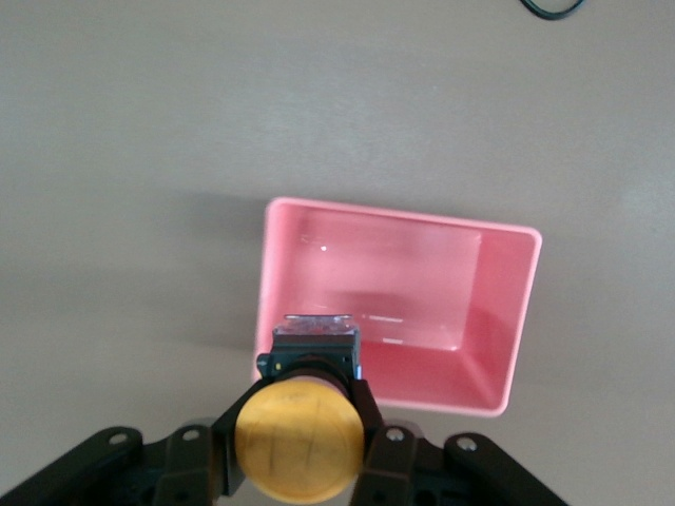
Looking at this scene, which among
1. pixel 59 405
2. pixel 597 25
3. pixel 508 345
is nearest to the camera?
pixel 508 345

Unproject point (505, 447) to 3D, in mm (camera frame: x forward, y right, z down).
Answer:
(315, 129, 150)

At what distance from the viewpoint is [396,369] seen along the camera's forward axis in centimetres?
27.2

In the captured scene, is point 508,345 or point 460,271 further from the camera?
point 460,271

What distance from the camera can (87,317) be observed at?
0.300 m

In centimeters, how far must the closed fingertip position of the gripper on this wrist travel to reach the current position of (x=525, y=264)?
14.1

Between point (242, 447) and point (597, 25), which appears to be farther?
point (597, 25)

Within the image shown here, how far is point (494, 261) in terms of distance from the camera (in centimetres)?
26.5

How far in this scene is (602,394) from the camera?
30.6 cm

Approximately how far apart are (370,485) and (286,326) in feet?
0.300

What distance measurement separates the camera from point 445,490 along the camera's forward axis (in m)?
0.102

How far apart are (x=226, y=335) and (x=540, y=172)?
251 millimetres

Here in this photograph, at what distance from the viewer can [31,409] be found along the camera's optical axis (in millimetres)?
313

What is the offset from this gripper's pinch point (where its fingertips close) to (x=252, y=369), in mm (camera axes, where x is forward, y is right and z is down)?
(142, -55, 26)

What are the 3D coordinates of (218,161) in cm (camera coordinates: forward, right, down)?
(27.9, -8.3, -6.4)

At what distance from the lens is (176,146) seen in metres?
0.277

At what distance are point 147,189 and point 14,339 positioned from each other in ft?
0.515

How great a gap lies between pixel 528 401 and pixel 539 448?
42mm

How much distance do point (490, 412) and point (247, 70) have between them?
0.863ft

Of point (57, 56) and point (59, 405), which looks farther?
point (59, 405)

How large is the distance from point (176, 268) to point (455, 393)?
0.207 metres

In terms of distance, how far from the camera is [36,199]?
0.934 feet

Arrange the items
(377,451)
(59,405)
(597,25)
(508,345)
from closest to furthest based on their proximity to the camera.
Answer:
1. (377,451)
2. (508,345)
3. (597,25)
4. (59,405)

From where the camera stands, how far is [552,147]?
27.4 cm

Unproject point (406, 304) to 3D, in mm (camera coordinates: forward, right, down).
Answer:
(295, 48, 36)

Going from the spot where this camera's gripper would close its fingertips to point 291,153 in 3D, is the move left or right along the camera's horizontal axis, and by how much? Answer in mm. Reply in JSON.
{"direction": "left", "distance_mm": 22}

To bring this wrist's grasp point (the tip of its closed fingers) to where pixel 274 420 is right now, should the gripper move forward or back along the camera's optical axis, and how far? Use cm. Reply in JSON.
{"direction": "back", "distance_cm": 4.8}
